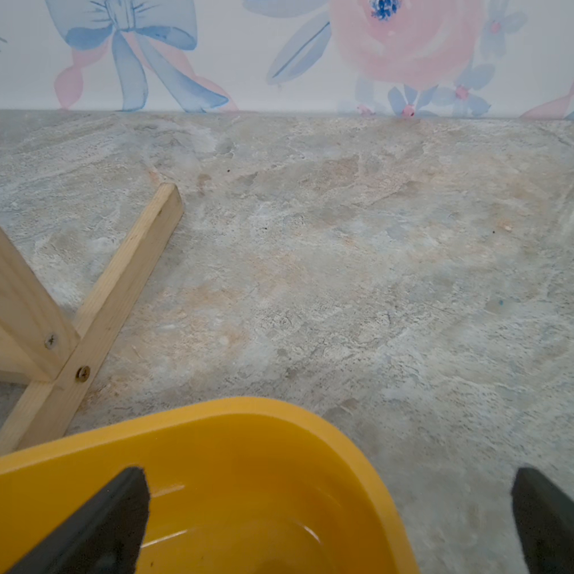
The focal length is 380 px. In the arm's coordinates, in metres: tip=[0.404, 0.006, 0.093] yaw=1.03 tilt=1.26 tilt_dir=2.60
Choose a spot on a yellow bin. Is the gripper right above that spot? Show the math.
Yellow bin: at (273, 513)
Going straight down, the gripper lands at: (336, 550)
Gap right in the picture ~ -0.025 m
Gap up in the picture ~ 0.014 m
Picture right, in the arm's axes = (cos(yaw), sin(yaw)) = (cos(1.03), sin(1.03)) = (0.515, 0.857)
Picture up, in the arm's axes = (-sin(yaw), cos(yaw)) = (-0.857, 0.515)
Move = gap right * picture right + gap up * picture up = -0.025 * (0.515, 0.857) + 0.014 * (-0.857, 0.515) = (-0.025, -0.014) m
New position = tip + move = (0.404, 0.006) + (-0.025, -0.014) = (0.379, -0.008) m
Length of the move = sqrt((-0.025)**2 + (-0.014)**2) = 0.029 m
Lined up (within 0.02 m)? 0.029 >= 0.02, so no
